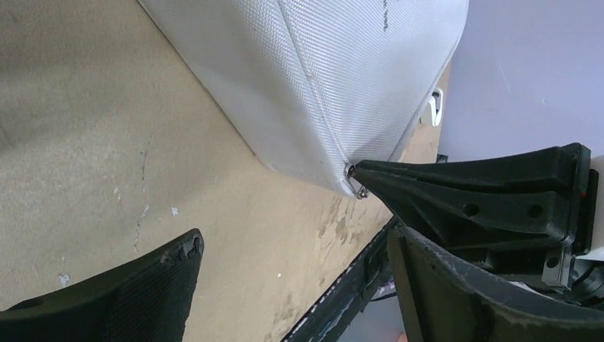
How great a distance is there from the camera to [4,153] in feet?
0.54

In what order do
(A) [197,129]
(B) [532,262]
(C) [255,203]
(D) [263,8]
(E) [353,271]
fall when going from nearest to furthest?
(D) [263,8]
(B) [532,262]
(A) [197,129]
(C) [255,203]
(E) [353,271]

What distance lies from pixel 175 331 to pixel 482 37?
743 millimetres

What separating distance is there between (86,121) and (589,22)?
0.73m

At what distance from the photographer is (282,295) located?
0.39m

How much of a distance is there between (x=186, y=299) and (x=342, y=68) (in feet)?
0.49

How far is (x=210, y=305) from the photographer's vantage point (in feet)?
0.98

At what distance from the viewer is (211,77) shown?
22.0 centimetres

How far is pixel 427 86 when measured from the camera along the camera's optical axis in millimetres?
313

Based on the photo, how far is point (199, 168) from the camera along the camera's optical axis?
0.25 metres

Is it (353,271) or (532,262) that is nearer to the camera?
(532,262)

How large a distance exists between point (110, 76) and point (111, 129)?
2.8 cm

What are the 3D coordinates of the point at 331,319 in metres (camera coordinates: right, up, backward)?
(0.043, -0.215, -0.510)

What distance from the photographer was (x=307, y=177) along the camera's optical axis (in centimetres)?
27.1

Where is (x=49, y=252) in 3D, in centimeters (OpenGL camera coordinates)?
(-13.0, -4.2, -18.9)

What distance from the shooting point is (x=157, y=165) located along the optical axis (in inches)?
8.92

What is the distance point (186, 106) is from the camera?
0.23 meters

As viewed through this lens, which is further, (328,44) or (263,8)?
(328,44)

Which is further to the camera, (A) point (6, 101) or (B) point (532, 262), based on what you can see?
(B) point (532, 262)

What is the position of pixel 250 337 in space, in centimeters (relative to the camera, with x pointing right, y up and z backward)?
(-5.2, -16.8, -36.1)

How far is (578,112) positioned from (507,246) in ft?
1.95

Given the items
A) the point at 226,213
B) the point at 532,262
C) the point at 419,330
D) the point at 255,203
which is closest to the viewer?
the point at 419,330

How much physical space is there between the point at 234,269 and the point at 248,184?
77mm
